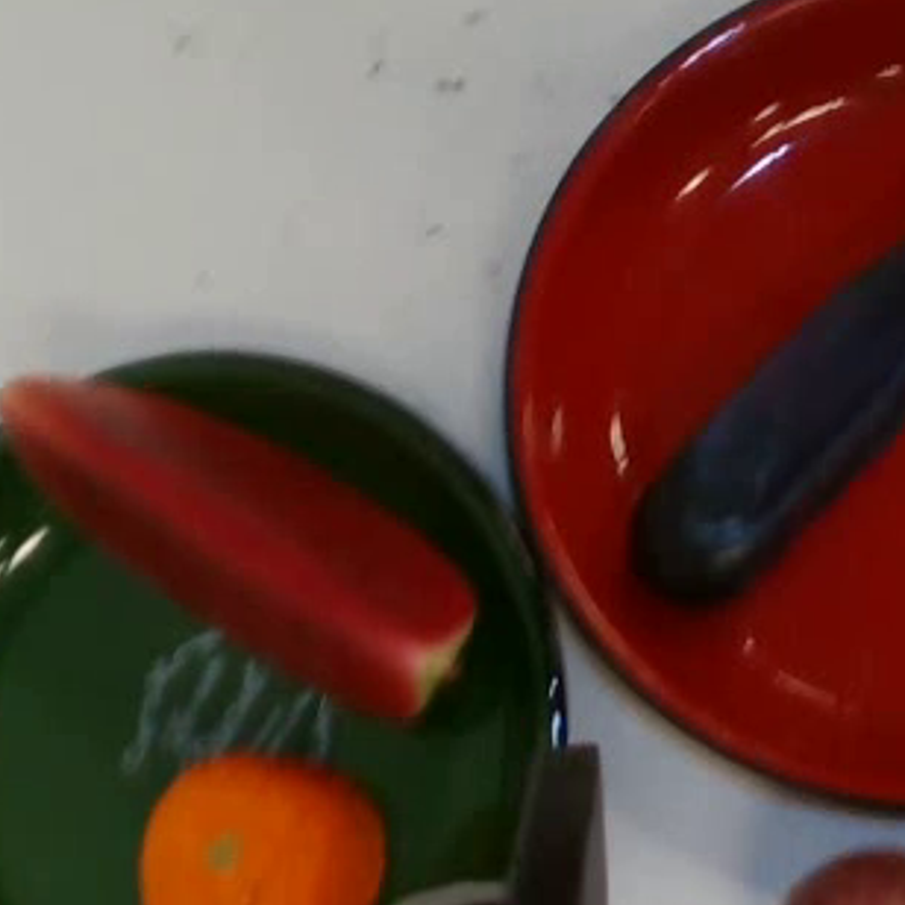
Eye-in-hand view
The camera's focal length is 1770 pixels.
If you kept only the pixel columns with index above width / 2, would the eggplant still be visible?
yes

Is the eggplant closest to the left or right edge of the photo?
right

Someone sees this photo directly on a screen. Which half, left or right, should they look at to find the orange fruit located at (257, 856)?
left

